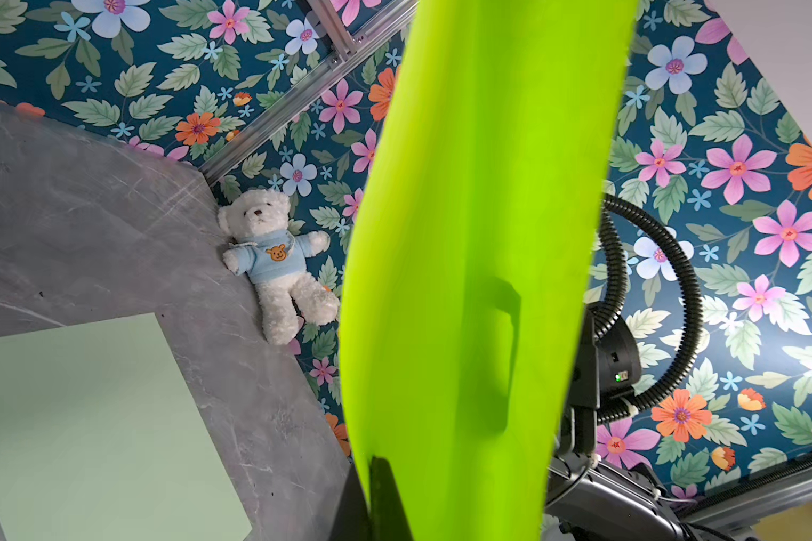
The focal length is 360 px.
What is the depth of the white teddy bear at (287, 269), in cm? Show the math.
Physical size ~ 30.2 cm
Edges: (244, 192), (319, 325)
Apparent size = sqrt((319 - 244)**2 + (325 - 192)**2) = 153 px
Distance from the camera = focal length * physical size / apparent size = 360 * 30.2 / 153 = 71.1 cm
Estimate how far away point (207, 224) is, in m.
0.714
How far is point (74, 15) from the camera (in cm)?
43.5
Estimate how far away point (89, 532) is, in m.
0.324
